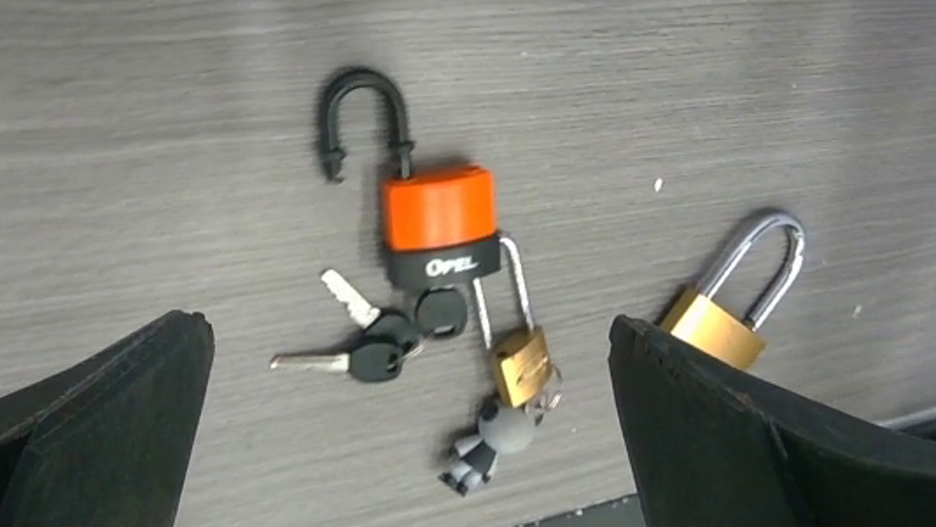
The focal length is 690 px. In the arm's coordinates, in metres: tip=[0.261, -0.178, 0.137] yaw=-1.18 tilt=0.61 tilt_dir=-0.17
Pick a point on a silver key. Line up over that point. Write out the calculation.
Silver key: at (363, 312)
Going straight down, the gripper lands at: (296, 182)
Offset right in the image ≈ 0.024 m
Offset up in the image ≈ -0.057 m
Image right, in the arm's axes = (cos(yaw), sin(yaw)) = (cos(-1.18), sin(-1.18)) = (0.381, -0.925)
Image up, in the arm's axes = (-sin(yaw), cos(yaw)) = (0.925, 0.381)
Move = offset right × image right + offset up × image up = 0.024 × (0.381, -0.925) + (-0.057) × (0.925, 0.381) = (-0.044, -0.044) m
Target = tip + move = (0.261, -0.178) + (-0.044, -0.044) = (0.217, -0.222) m
Distance to move = √((-0.044)² + (-0.044)²) = 0.062 m
Lined up to begin with (within 0.02 m)? 0.062 ≥ 0.02, so no
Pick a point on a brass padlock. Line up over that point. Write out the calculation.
Brass padlock: at (697, 321)
Going straight down, the gripper lands at: (296, 182)
Offset right in the image ≈ 0.191 m
Offset up in the image ≈ -0.086 m
Image right, in the arm's axes = (cos(yaw), sin(yaw)) = (cos(-1.18), sin(-1.18)) = (0.381, -0.925)
Image up, in the arm's axes = (-sin(yaw), cos(yaw)) = (0.925, 0.381)
Move = offset right × image right + offset up × image up = 0.191 × (0.381, -0.925) + (-0.086) × (0.925, 0.381) = (-0.007, -0.209) m
Target = tip + move = (0.261, -0.178) + (-0.007, -0.209) = (0.254, -0.387) m
Distance to move = √((-0.007)² + (-0.209)²) = 0.209 m
Lined up to begin with (within 0.02 m)? 0.209 ≥ 0.02, so no
